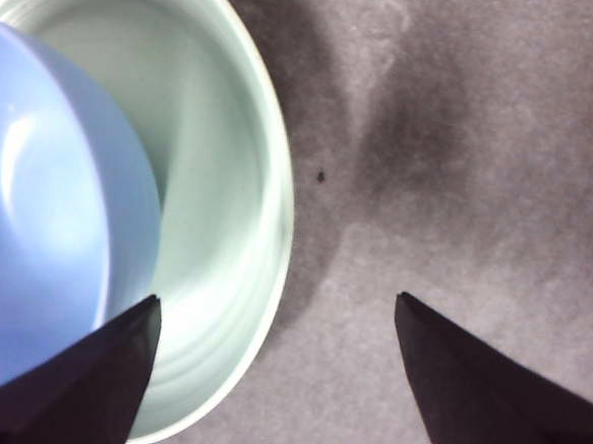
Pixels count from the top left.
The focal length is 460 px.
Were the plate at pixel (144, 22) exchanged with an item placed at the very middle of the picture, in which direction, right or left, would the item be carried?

left

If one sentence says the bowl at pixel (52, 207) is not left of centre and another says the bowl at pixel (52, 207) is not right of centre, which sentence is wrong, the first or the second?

the first

